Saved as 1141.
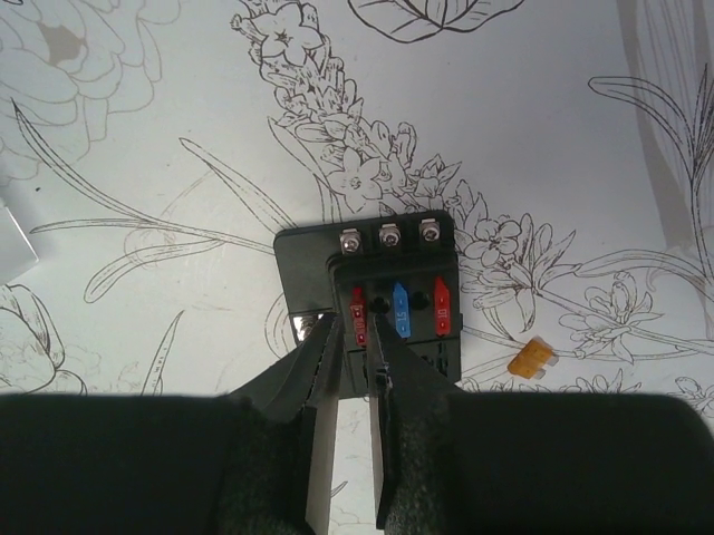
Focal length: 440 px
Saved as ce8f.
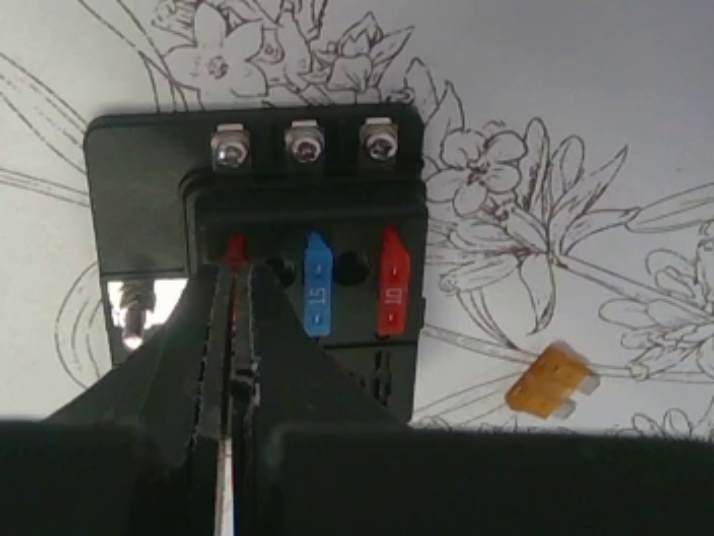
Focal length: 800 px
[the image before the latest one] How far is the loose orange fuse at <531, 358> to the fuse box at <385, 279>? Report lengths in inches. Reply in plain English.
About 3.5 inches apart.
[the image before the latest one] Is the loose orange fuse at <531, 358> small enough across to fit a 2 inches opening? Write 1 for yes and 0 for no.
1
